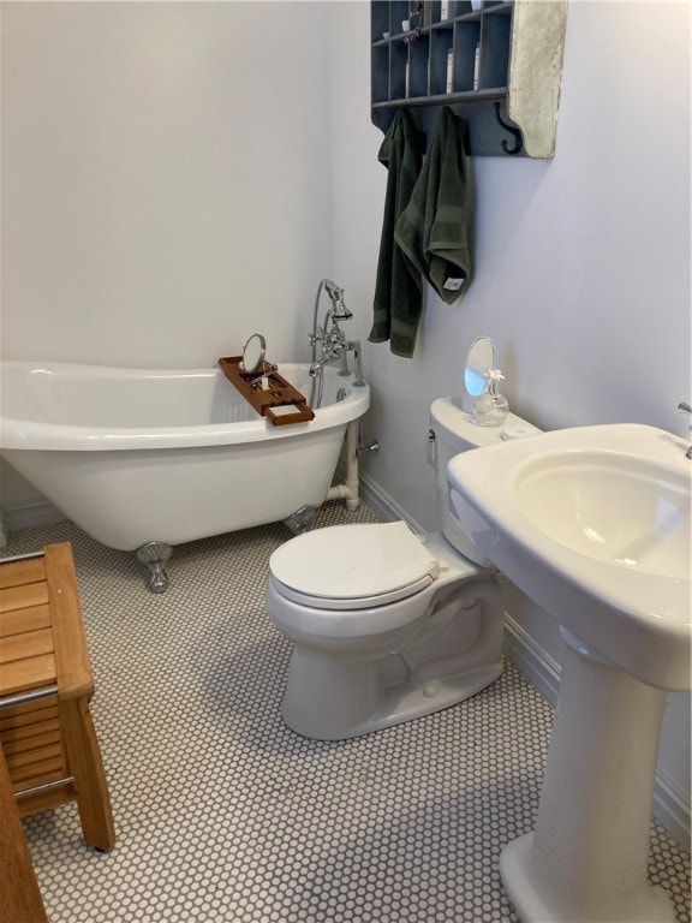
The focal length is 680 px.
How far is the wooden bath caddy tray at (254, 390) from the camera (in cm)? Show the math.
Opposite edges: (232, 356), (300, 424)
True size ≈ 32.1 cm
Size in the image = √((300 - 232)² + (424 - 356)²) = 96 px
Distance from the camera = focal length · true size / size in the image = 680 · 32.1 / 96 = 227.4 cm
